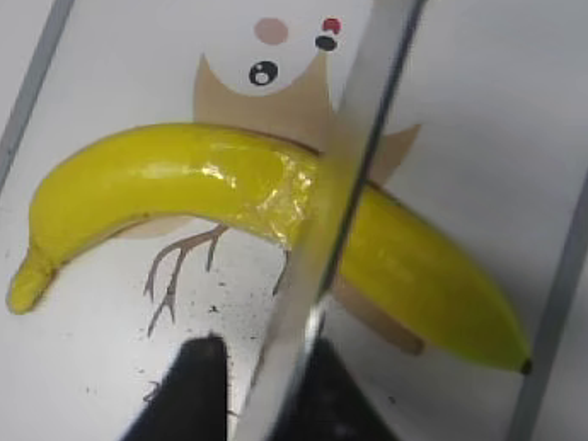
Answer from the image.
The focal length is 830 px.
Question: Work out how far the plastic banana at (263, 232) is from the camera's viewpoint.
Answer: 11.5 inches

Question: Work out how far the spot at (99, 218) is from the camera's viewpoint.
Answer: 11.7 inches

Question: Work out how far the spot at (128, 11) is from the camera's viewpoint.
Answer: 12.9 inches

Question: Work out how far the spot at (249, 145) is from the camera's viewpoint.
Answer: 11.4 inches

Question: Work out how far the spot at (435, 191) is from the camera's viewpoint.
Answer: 12.5 inches

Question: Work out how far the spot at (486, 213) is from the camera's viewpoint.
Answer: 12.4 inches

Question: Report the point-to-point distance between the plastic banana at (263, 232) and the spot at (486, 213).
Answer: 3.4 inches

